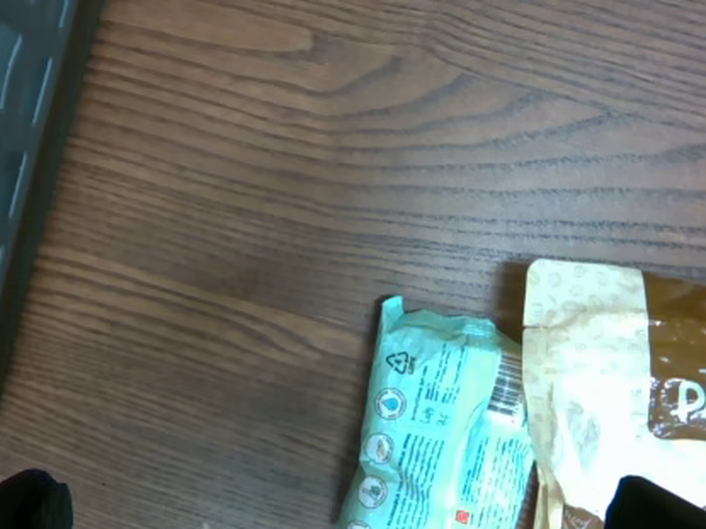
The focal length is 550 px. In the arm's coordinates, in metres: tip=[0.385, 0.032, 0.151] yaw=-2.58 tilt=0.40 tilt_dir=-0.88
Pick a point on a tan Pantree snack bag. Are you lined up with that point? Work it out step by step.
Tan Pantree snack bag: at (700, 383)
Where the gripper would land: (348, 362)
Error right in the image ≈ 0.124 m
Error up in the image ≈ 0.002 m
Image right, in the arm's axes = (cos(yaw), sin(yaw)) = (cos(-2.58), sin(-2.58)) = (-0.846, -0.533)
Image up, in the arm's axes = (-sin(yaw), cos(yaw)) = (0.533, -0.846)
Move = error right · image right + error up · image up = 0.124 · (-0.846, -0.533) + 0.002 · (0.533, -0.846) = (-0.104, -0.068) m
Goal = tip + move = (0.385, 0.032) + (-0.104, -0.068) = (0.281, -0.036) m
Length of the move = √((-0.104)² + (-0.068)²) = 0.124 m
Lined up (within 0.02 m)? 0.124 ≥ 0.02, so no
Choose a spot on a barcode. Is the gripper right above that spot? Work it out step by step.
Barcode: at (504, 405)
Where the gripper would land: (348, 362)
Error right in the image ≈ 0.065 m
Error up in the image ≈ -0.014 m
Image right, in the arm's axes = (cos(yaw), sin(yaw)) = (cos(-2.58), sin(-2.58)) = (-0.846, -0.533)
Image up, in the arm's axes = (-sin(yaw), cos(yaw)) = (0.533, -0.846)
Move = error right · image right + error up · image up = 0.065 · (-0.846, -0.533) + (-0.014) · (0.533, -0.846) = (-0.062, -0.023) m
Goal = tip + move = (0.385, 0.032) + (-0.062, -0.023) = (0.323, 0.009) m
Length of the move = √((-0.062)² + (-0.023)²) = 0.066 m
Lined up (within 0.02 m)? 0.066 ≥ 0.02, so no
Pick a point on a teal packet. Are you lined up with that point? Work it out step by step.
Teal packet: at (436, 495)
Where the gripper would land: (348, 362)
Error right in the image ≈ 0.037 m
Error up in the image ≈ -0.050 m
Image right, in the arm's axes = (cos(yaw), sin(yaw)) = (cos(-2.58), sin(-2.58)) = (-0.846, -0.533)
Image up, in the arm's axes = (-sin(yaw), cos(yaw)) = (0.533, -0.846)
Move = error right · image right + error up · image up = 0.037 · (-0.846, -0.533) + (-0.050) · (0.533, -0.846) = (-0.058, 0.023) m
Goal = tip + move = (0.385, 0.032) + (-0.058, 0.023) = (0.327, 0.055) m
Length of the move = √((-0.058)² + 0.023²) = 0.062 m
Lined up (within 0.02 m)? 0.062 ≥ 0.02, so no
